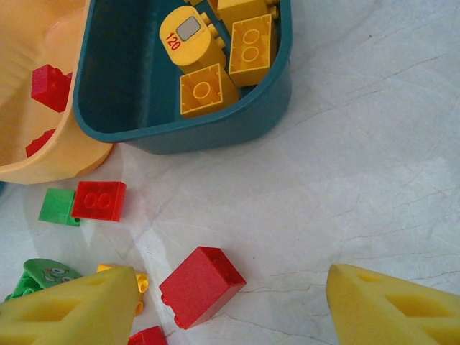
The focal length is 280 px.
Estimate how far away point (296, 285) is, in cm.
17.7
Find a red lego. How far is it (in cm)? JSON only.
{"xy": [205, 282], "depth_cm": 16.8}
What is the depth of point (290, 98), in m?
0.215
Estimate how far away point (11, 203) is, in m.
0.311
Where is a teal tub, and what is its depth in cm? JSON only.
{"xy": [126, 84], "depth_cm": 25.5}
